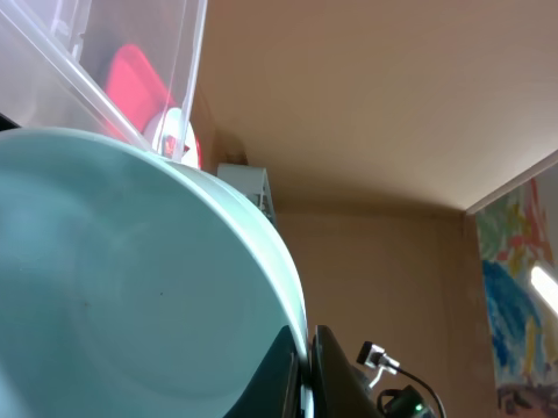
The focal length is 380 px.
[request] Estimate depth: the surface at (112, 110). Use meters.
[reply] Around 0.181 meters
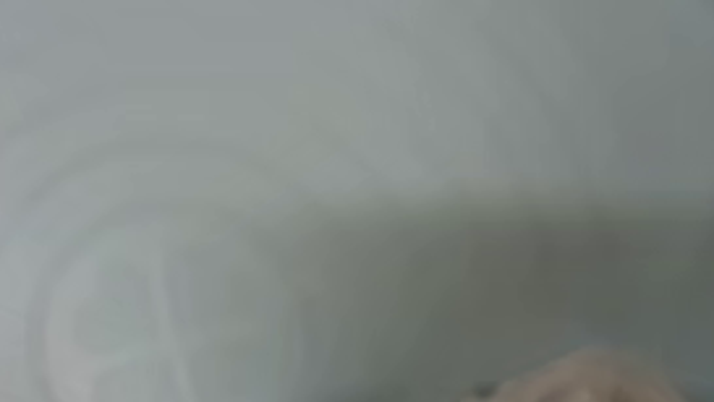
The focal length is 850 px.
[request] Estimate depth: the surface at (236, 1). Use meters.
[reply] Around 0.105 meters
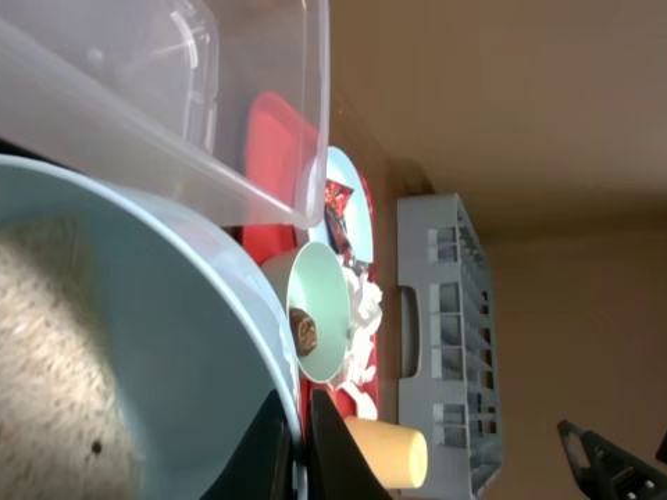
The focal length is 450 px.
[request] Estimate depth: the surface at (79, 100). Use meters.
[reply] Around 0.136 meters
